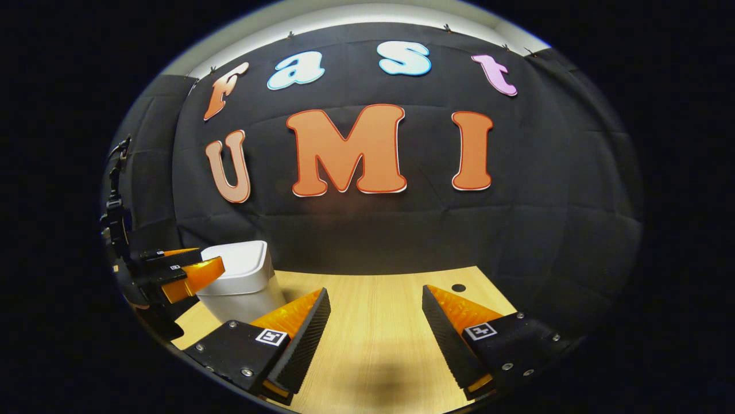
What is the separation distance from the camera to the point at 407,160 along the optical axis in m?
0.492

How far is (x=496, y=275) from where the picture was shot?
61.1 centimetres

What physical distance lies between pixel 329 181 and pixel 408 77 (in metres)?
0.432

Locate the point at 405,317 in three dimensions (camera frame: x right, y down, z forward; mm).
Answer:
(111, 345, 455)

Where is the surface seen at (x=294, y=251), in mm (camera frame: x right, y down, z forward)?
(-252, 157, 604)

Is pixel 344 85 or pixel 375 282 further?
pixel 375 282

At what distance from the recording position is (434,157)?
1.587 feet

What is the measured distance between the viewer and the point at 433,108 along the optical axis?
43.4 centimetres

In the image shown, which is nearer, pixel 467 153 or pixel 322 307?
pixel 322 307

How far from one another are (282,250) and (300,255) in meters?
0.068

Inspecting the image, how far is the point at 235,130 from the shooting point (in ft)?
1.570

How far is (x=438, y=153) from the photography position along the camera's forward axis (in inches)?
18.84

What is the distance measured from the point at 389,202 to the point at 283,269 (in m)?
0.494

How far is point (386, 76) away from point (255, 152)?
48.3 cm

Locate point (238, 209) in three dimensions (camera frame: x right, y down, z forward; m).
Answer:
(-0.471, -0.009, 0.565)

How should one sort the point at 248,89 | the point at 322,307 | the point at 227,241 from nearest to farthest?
the point at 322,307 → the point at 248,89 → the point at 227,241

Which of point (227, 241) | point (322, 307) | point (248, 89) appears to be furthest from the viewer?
point (227, 241)

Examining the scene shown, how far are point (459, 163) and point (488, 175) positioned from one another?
113mm

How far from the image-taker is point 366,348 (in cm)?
35.4

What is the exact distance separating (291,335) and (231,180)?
2.230 ft

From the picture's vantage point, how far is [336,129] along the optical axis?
0.470 meters

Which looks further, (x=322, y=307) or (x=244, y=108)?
(x=244, y=108)

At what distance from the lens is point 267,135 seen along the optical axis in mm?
478
